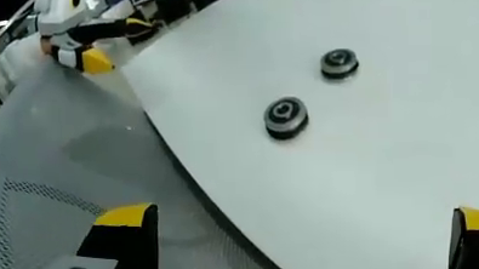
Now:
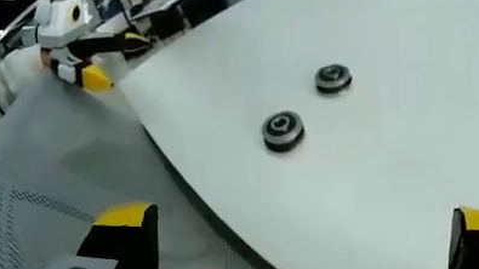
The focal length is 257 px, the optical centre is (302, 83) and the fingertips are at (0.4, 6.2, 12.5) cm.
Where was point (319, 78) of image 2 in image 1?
[324, 63]
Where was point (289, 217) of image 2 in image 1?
[290, 208]
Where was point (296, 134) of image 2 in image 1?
[299, 121]
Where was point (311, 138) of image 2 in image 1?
[314, 125]
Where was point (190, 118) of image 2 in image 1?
[193, 103]
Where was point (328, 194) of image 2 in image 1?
[331, 184]
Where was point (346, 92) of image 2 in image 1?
[352, 78]
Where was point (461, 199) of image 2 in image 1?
[463, 194]
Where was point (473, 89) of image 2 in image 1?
out of view
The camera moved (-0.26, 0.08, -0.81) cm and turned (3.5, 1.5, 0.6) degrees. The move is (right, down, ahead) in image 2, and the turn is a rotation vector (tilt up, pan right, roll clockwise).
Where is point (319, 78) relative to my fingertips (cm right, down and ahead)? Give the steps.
Same point in image 1: (324, 63)
Lens distortion: small
With the camera's turn undone = (324, 63) rotated by (-3.5, -1.5, -0.6) degrees = (317, 79)
Parallax in x = 317 - 319 = -2 px, too small to triangulate
Depth: about 30.1 cm
Right of the camera = (x - centre x) * depth / focal length = (319 - 302) * 30.1 / 257 = 2.0 cm
Down from the camera = (y - centre y) * depth / focal length = (78 - 83) * 30.1 / 257 = -0.6 cm
Offset = (right, down, depth) - fingertips = (2.0, -0.6, 30.1) - (0.4, 6.2, 12.5) = (1.6, -6.8, 17.6) cm
Between the fingers? no
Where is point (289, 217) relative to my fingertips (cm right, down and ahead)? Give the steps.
Same point in image 1: (290, 208)
Lens distortion: too large to triangulate
Depth: about 18.7 cm
Right of the camera: about -1.1 cm
Down from the camera: about 10.9 cm
Offset = (right, down, depth) - fingertips = (-1.1, 10.9, 18.7) - (0.4, 6.2, 12.5) = (-1.5, 4.7, 6.2) cm
Between the fingers? no
